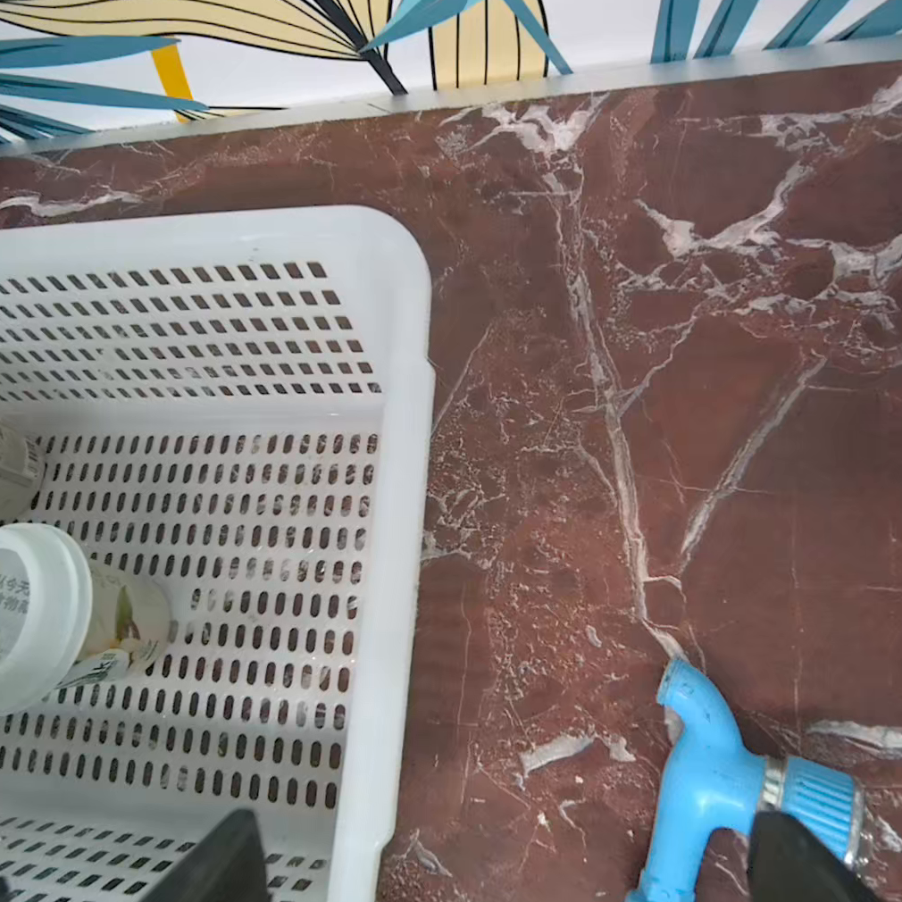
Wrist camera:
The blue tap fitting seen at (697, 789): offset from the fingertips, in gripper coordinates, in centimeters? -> You'd move 7.4 cm right, 10.8 cm down and 9.9 cm forward.
